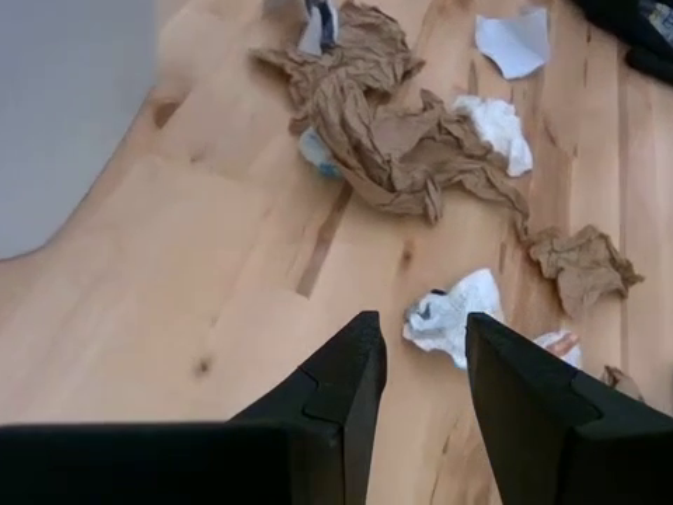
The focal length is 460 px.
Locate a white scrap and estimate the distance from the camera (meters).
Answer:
[513,42], 0.444 meters

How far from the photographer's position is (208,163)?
0.308 m

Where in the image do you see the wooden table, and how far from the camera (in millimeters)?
(185, 295), 265 millimeters

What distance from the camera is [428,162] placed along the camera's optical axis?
33.7 cm

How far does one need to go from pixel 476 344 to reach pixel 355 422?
36mm

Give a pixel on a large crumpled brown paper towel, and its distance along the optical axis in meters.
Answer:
(368, 119), 0.298 meters

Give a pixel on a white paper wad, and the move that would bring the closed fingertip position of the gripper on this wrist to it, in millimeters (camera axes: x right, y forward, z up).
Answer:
(452, 316), offset (51, 171, -20)

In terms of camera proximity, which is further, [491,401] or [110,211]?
[110,211]

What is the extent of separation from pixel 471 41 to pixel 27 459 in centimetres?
49.0

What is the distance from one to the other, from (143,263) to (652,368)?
35.1 cm

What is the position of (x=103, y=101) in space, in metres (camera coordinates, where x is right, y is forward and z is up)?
(-0.128, 0.265, 0.083)

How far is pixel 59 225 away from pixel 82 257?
2.2 cm

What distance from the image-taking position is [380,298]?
290 mm

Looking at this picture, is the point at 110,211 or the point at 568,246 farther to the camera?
the point at 568,246

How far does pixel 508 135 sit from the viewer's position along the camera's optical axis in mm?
364

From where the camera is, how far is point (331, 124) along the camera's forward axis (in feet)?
0.912

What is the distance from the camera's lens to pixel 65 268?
25.9 centimetres

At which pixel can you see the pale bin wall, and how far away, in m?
(31, 128), 0.215 m

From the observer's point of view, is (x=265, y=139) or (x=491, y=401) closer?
(x=491, y=401)

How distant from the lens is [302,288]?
28.2 cm

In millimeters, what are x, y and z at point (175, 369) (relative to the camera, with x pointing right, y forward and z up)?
(-83, 246, -61)

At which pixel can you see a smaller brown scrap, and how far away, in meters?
[582,265], 0.323 meters

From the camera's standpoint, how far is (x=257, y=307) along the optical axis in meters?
0.270
